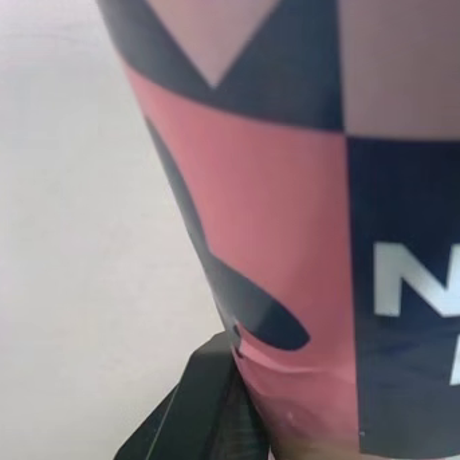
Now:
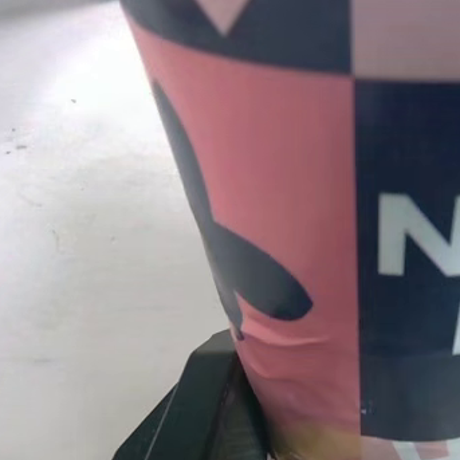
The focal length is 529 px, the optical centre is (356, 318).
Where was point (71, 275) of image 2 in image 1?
out of view
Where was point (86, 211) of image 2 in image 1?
out of view
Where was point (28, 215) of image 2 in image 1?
out of view
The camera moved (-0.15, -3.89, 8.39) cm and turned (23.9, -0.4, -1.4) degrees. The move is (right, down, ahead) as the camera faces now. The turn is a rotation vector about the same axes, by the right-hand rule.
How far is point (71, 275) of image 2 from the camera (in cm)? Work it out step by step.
Same point in image 1: out of view, so can't triangulate
Estimated depth ≈ 14.9 cm
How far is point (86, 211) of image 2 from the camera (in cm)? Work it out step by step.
Same point in image 1: out of view, so can't triangulate
Estimated depth ≈ 17.3 cm
